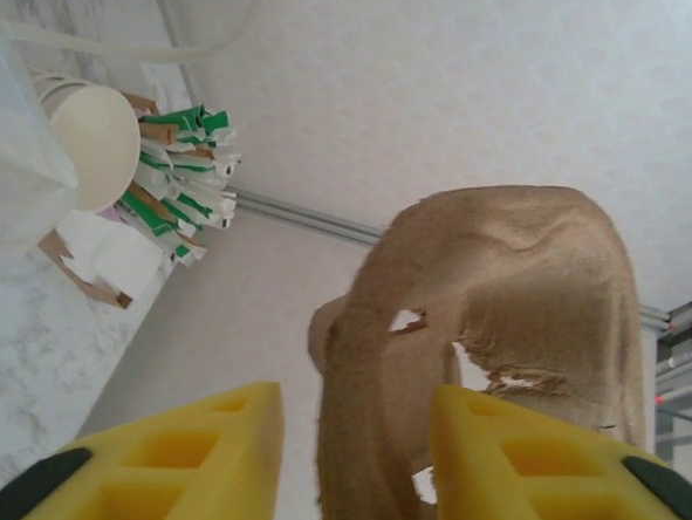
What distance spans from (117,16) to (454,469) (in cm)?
64.8

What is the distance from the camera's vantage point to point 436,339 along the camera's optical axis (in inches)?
4.30

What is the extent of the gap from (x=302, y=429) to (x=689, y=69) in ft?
2.40

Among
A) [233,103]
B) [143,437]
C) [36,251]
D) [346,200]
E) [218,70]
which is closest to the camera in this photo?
[143,437]

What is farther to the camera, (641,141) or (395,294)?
(641,141)

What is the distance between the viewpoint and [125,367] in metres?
0.83

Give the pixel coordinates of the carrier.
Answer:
(507, 278)

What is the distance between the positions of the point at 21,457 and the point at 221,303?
39.1 centimetres

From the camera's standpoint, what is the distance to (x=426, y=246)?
0.09 meters

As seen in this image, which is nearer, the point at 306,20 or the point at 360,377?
the point at 360,377

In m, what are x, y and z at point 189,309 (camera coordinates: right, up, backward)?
(-0.306, -0.097, -0.893)

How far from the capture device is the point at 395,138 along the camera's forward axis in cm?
71.4

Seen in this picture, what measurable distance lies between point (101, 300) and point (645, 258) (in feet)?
2.79

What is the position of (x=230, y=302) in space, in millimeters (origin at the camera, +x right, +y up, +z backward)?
(-229, -84, -904)

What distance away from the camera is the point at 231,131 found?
42.5cm

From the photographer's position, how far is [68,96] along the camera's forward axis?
28.3cm

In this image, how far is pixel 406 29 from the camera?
552 mm

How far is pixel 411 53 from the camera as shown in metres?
0.58
